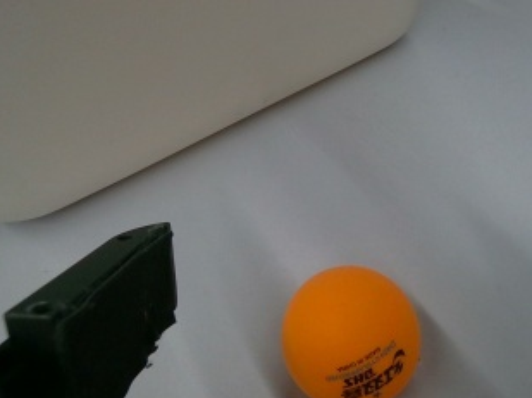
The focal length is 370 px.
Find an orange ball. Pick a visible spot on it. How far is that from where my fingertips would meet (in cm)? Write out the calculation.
Where the fingertips would meet: at (349, 235), depth ≈ 11.2 cm
Orange ball: at (352, 336), depth ≈ 9.3 cm
Forward = object depth - fingertip depth = 9.3 - 11.2 = -1.9 cm
Right of the fingertips ≈ -0.1 cm
Down from the fingertips ≈ 2.4 cm
Distance = sqrt(forward^2 + right^2 + down^2) = sqrt((-1.9)^2 + (-0.1)^2 + 2.4^2) = 3.1 cm
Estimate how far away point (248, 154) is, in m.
0.176
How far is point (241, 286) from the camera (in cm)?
14.0
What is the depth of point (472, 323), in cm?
12.9
